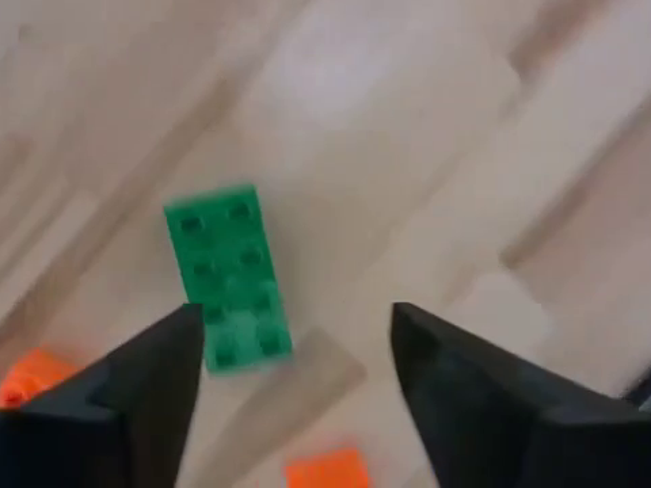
> Measuring horizontal pixel position from the image's left edge, is the orange block at (327,466) nearer to that edge than the green block at (214,218)?
No
> Which arrow key, left or right, moves a cursor on this image from the green block at (214,218) toward the orange block at (327,466)?
Right
> In top-left-origin pixel coordinates, is the y of the orange block at (327,466) minus the y of the green block at (214,218) positive or negative?
Positive
